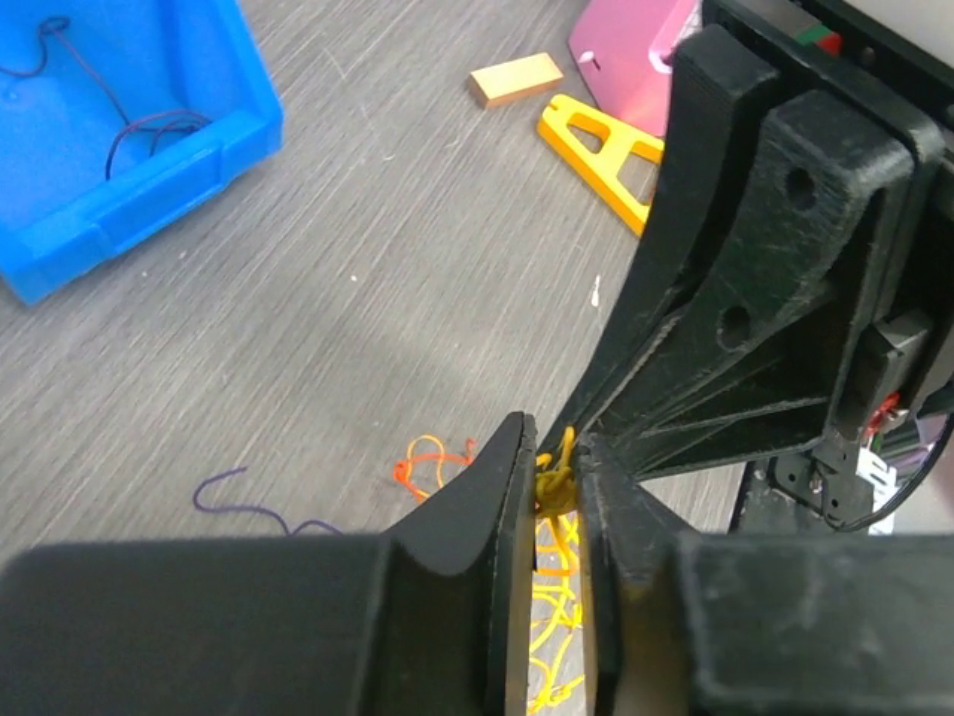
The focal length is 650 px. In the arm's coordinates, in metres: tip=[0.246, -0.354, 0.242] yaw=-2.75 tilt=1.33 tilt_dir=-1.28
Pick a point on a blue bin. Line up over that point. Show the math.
Blue bin: at (140, 48)
Going straight down, the gripper lands at: (397, 565)
Offset right in the image ≈ -0.177 m
Offset up in the image ≈ 0.266 m
Image right, in the arm's axes = (cos(yaw), sin(yaw)) = (cos(-2.75), sin(-2.75)) = (-0.924, -0.382)
Image up, in the arm's axes = (-sin(yaw), cos(yaw)) = (0.382, -0.924)
Move = offset right × image right + offset up × image up = -0.177 × (-0.924, -0.382) + 0.266 × (0.382, -0.924) = (0.265, -0.178) m
Target = tip + move = (0.246, -0.354) + (0.265, -0.178) = (0.511, -0.532) m
Distance to move = √(0.265² + (-0.178)²) = 0.319 m
Lined up already (within 0.02 m)? 0.319 ≥ 0.02, so no
